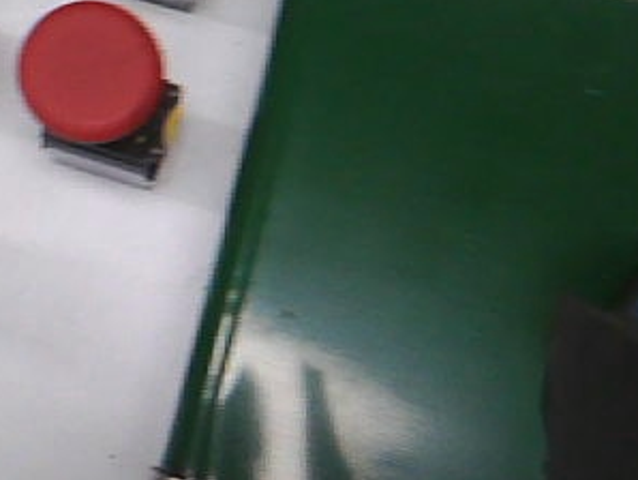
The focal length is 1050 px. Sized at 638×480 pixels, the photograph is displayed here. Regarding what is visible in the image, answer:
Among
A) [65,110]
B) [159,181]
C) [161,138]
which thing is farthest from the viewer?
[159,181]

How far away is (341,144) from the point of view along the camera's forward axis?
0.889 ft

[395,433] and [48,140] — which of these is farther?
[48,140]

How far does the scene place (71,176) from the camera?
12.99 inches

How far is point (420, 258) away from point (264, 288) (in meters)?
0.040

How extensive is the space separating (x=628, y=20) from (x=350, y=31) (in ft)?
0.238

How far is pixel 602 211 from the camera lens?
0.904ft

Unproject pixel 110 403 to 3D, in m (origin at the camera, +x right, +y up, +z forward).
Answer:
(-0.064, -0.050, 0.322)

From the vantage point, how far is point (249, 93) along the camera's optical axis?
340 millimetres

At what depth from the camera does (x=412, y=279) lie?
26.8cm

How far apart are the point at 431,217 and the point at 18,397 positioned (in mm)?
140

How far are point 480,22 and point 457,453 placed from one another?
109 mm

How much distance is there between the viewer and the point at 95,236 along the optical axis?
1.078 ft

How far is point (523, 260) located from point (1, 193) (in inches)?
6.40

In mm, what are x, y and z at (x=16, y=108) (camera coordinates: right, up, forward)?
(-98, 42, 331)

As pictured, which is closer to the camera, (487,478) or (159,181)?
(487,478)

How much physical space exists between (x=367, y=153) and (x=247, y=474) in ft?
0.277

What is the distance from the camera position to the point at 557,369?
112mm

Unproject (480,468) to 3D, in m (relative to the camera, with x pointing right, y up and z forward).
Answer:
(0.038, -0.053, 0.262)

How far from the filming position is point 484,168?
0.899ft

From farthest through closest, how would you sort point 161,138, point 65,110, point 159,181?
point 159,181
point 161,138
point 65,110

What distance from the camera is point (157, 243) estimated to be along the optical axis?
0.330 metres

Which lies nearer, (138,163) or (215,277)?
(215,277)
